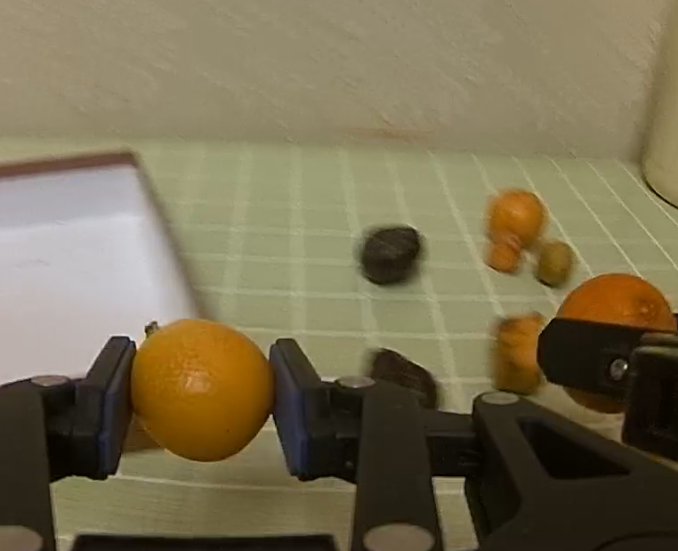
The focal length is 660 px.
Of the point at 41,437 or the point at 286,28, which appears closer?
the point at 41,437

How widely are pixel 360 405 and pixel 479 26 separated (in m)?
0.48

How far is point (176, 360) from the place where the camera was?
133 mm

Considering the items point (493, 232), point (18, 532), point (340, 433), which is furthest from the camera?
point (493, 232)

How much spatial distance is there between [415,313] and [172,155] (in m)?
0.25

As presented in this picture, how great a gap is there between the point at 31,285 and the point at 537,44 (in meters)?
0.44

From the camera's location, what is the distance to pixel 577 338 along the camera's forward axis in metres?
0.18

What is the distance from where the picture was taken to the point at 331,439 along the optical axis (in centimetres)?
10.7

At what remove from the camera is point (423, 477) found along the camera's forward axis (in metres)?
0.08

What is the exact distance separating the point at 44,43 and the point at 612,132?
20.44 inches

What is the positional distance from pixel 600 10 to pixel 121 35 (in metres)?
0.42

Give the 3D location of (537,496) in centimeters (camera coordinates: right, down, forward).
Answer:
(2.5, 2.7, 7.4)

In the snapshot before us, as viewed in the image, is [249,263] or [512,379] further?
[249,263]

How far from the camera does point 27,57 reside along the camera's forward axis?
1.624ft

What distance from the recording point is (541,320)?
305mm

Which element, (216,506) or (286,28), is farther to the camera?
(286,28)

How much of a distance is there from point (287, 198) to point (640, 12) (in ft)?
1.20

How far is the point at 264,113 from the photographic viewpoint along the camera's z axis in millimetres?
545

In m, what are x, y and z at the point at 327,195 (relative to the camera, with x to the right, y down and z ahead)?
(-0.008, -0.056, 0.468)

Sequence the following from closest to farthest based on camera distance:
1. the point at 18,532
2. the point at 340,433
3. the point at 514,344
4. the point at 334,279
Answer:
the point at 18,532
the point at 340,433
the point at 514,344
the point at 334,279

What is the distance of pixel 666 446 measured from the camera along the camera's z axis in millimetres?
126

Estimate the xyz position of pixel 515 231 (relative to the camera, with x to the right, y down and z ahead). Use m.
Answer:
(0.112, -0.025, 0.405)

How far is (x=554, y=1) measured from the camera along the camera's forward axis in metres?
0.51
